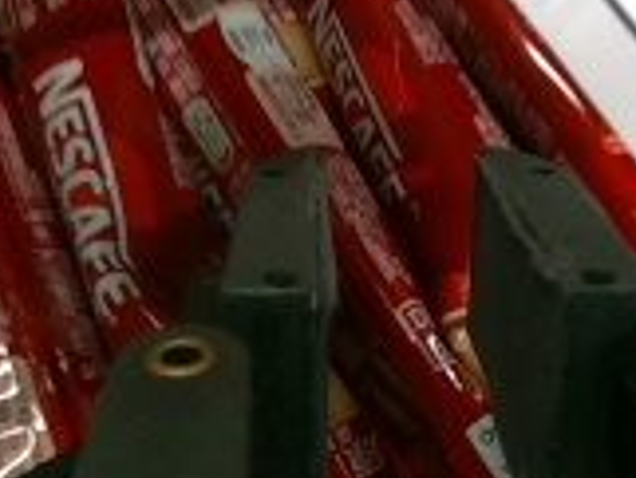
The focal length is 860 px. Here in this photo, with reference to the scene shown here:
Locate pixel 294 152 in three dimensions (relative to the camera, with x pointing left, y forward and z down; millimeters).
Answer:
(3, 98, -10)

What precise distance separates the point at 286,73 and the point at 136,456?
3.13 inches

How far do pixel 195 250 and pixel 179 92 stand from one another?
0.092ft

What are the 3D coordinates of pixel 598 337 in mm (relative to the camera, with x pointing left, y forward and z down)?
(-23, 71, 8)

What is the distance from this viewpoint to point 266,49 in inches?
5.10

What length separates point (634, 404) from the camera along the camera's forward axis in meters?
0.070

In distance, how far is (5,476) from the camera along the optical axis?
0.280ft

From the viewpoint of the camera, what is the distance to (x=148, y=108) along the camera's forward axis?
0.122m

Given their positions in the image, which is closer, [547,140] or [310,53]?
[547,140]

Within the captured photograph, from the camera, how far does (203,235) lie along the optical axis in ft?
0.364

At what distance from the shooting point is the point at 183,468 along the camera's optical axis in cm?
5.9

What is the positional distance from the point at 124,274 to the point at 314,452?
4.8cm

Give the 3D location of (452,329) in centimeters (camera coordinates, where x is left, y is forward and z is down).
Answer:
(-1.4, 9.3, 1.0)

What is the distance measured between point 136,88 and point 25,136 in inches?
0.70

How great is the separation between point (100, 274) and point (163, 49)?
4.0cm

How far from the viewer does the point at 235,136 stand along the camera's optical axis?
0.364 ft

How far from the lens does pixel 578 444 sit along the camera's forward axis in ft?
0.242

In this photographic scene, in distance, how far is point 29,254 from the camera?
115 mm
